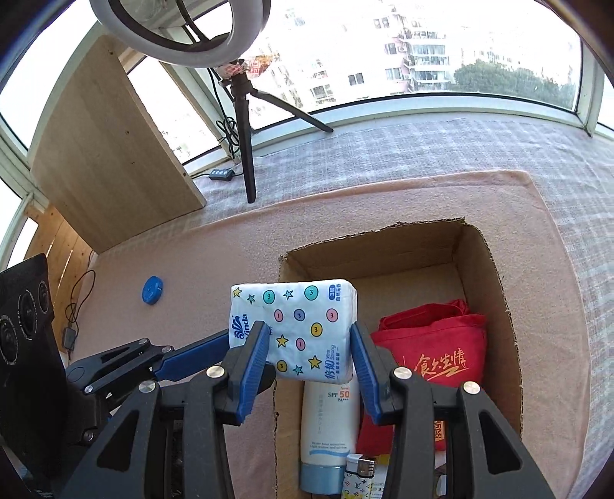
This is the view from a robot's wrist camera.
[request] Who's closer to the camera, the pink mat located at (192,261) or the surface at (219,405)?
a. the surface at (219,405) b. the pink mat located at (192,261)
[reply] a. the surface at (219,405)
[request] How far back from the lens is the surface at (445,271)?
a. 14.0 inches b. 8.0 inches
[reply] b. 8.0 inches
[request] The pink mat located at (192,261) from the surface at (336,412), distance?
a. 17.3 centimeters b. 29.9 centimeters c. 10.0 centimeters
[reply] b. 29.9 centimeters
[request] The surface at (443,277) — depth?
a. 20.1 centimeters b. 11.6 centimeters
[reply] a. 20.1 centimeters
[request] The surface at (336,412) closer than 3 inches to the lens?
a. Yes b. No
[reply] b. No
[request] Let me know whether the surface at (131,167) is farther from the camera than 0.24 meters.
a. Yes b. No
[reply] a. Yes
